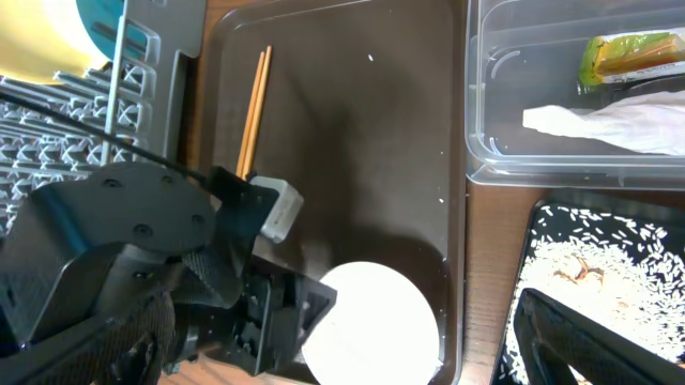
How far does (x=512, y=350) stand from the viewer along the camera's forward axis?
28.4 cm

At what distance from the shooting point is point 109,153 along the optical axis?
0.339 meters

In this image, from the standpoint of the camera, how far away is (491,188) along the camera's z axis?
30.5 cm

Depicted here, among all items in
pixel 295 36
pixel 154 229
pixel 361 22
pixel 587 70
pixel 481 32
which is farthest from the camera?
pixel 295 36

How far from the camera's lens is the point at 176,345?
7.73 inches

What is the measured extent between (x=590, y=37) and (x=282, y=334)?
0.336 meters

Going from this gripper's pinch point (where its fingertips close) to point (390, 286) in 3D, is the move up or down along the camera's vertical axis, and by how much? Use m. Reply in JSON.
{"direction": "down", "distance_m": 0.045}

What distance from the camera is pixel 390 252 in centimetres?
33.0

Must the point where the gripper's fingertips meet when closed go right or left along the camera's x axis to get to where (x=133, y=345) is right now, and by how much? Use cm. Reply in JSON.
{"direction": "left", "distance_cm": 4.7}

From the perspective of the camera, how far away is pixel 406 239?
32.6 cm

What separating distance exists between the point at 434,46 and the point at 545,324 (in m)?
0.307

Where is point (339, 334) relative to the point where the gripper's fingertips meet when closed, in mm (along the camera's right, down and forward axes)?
(1, 91, 211)

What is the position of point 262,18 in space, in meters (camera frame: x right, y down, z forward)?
(-0.090, -0.204, 0.408)

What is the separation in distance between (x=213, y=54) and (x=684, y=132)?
0.454 metres

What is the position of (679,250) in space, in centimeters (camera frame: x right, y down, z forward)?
(25.0, 4.4, 25.3)

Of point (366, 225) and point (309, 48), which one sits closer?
point (366, 225)

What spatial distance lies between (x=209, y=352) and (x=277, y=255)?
14.9 cm

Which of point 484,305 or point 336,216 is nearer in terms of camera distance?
point 484,305

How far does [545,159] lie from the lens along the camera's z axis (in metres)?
0.283

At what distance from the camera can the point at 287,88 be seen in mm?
387

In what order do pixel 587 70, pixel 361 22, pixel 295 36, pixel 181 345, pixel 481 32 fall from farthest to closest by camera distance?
pixel 295 36 → pixel 361 22 → pixel 481 32 → pixel 587 70 → pixel 181 345

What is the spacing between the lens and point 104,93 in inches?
15.72

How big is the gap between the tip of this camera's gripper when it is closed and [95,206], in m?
0.109

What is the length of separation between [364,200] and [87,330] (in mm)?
287

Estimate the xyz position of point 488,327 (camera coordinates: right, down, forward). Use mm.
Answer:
(128, 117, 295)

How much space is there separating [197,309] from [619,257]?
0.307 metres

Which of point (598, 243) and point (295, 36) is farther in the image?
point (295, 36)
